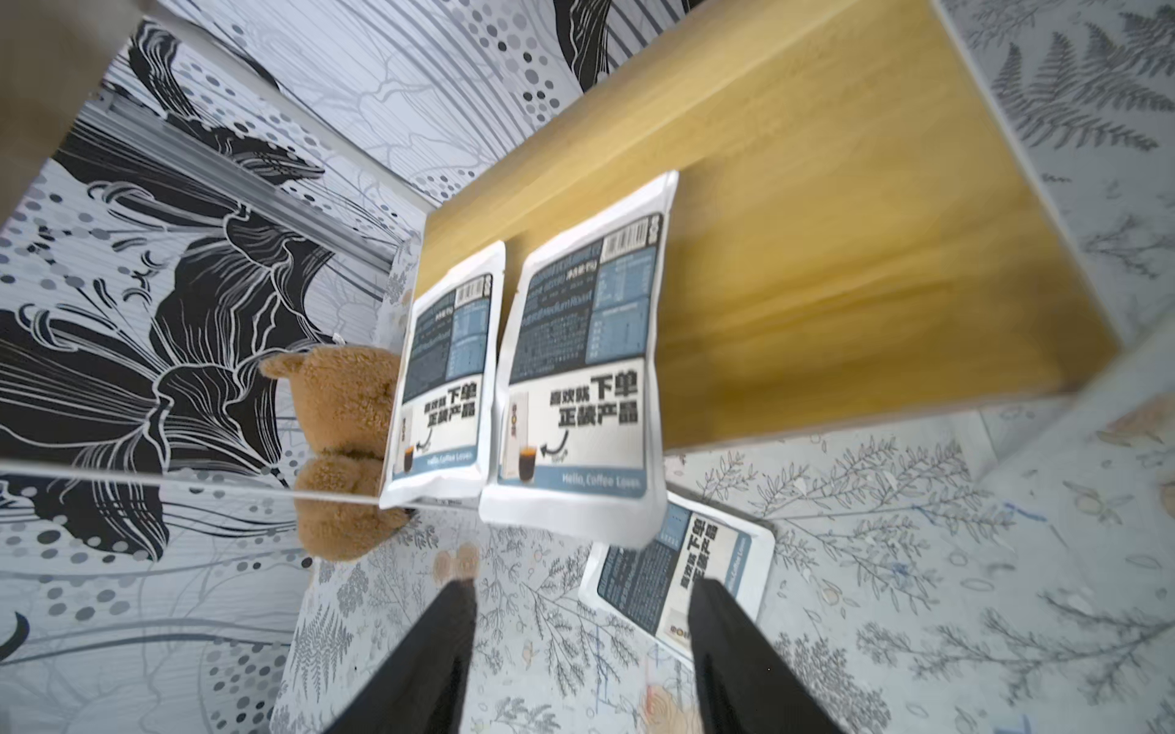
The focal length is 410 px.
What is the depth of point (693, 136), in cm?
17.6
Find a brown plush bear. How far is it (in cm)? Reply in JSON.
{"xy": [340, 378], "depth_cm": 46.8}
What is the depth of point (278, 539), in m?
0.641
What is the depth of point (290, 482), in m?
0.662
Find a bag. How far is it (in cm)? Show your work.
Location: (577, 482)
Edge pixels: (568, 535), (613, 205)
Apparent span = √((613 - 568)² + (535 - 205)²) = 333 px
Physical span ≈ 12.2 cm
Depth = focal length · physical span / apparent span = 410 · 12.2 / 333 = 15.0 cm
